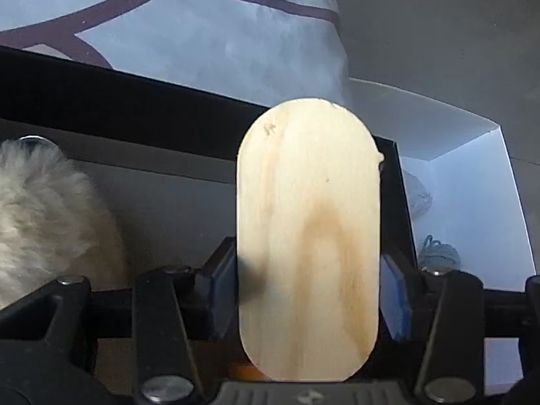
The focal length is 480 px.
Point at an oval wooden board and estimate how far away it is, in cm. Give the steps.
Position in the image: (308, 157)
Edges: (237, 240), (379, 240)
Size in the image = 379 - 237 = 142 px
Physical size ~ 4.3 cm
Depth = focal length * physical size / size in the image = 480 * 4.3 / 142 = 14.5 cm
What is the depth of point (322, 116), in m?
0.150
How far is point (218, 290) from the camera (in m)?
0.113
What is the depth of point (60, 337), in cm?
7.0
